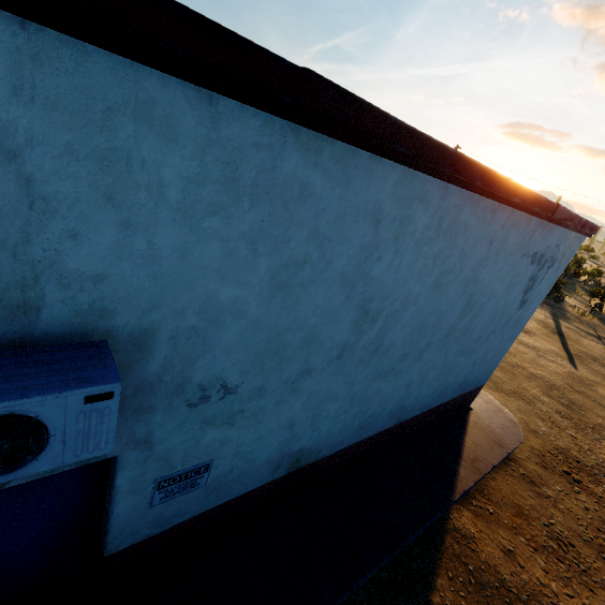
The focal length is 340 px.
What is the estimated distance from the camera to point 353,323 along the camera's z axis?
3665 millimetres

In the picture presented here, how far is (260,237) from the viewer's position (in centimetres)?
236

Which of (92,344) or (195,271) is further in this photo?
(195,271)

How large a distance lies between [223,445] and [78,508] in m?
1.29

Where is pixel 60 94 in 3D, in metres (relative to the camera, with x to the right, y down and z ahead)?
(-1.00, -0.86, 1.38)

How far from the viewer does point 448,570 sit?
16.8 ft

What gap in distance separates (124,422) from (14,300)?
4.01 ft

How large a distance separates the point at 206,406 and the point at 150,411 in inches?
19.2

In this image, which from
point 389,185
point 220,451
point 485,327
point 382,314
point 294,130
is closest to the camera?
point 294,130

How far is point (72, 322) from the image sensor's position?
1890 mm

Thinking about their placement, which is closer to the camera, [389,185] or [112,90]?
[112,90]

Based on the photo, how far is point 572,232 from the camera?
6.58m

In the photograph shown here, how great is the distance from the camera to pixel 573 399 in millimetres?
11784

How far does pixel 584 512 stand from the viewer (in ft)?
23.6

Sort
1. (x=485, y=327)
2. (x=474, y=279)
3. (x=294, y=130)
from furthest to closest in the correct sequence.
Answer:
(x=485, y=327) > (x=474, y=279) > (x=294, y=130)

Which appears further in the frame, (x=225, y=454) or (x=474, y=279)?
(x=474, y=279)

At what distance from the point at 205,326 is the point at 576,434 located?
11628 millimetres

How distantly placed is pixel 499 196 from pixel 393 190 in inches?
73.1

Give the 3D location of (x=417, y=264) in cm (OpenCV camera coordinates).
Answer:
(127, -42, 382)

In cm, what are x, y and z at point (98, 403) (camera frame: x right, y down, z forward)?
(-107, 53, 177)

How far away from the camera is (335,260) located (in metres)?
2.96

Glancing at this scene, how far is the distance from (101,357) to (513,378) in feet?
42.8

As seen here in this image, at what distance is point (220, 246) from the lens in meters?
2.21
